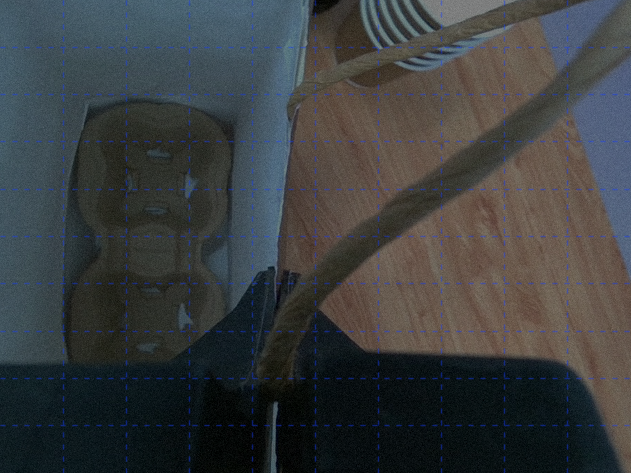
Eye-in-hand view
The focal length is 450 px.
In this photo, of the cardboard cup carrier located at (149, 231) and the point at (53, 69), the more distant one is the cardboard cup carrier located at (149, 231).
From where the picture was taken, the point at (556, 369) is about 3.6cm away.
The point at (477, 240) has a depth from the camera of 47.6cm.
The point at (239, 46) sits 23.6cm from the camera.
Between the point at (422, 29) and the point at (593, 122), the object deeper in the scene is the point at (593, 122).
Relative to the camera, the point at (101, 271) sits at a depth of 27.3cm.
